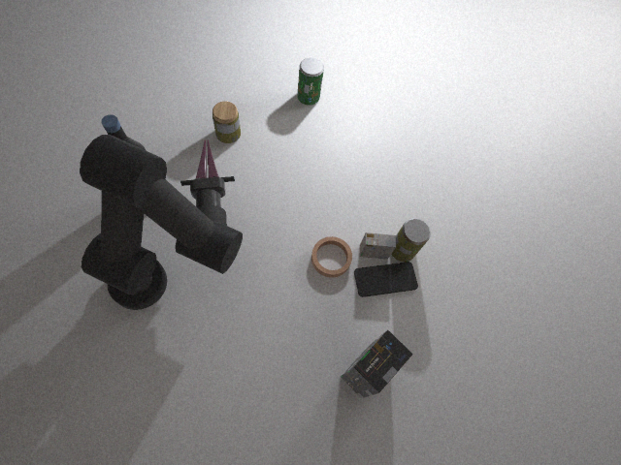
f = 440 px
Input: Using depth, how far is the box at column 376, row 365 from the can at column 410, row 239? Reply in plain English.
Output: The vector from the box at column 376, row 365 to the can at column 410, row 239 has a length of 302 millimetres.
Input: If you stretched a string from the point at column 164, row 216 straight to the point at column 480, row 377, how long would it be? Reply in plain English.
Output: The point at column 480, row 377 lies at a distance from the point at column 164, row 216 of about 765 millimetres.
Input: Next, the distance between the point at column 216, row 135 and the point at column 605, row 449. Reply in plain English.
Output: The direct distance between the point at column 216, row 135 and the point at column 605, row 449 works out to 1170 millimetres.
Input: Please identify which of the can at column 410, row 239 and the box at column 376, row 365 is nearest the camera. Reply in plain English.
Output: Of the box at column 376, row 365 and the can at column 410, row 239, the one nearer the lens is the box.
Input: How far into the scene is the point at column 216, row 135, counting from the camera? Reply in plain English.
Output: The estimated depth of the point at column 216, row 135 from the camera is 1167 millimetres.
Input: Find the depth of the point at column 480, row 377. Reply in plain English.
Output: The distance between the lens and the point at column 480, row 377 is 989 millimetres.
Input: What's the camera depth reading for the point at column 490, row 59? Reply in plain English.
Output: In camera coordinates, the point at column 490, row 59 has a depth of 1392 millimetres.
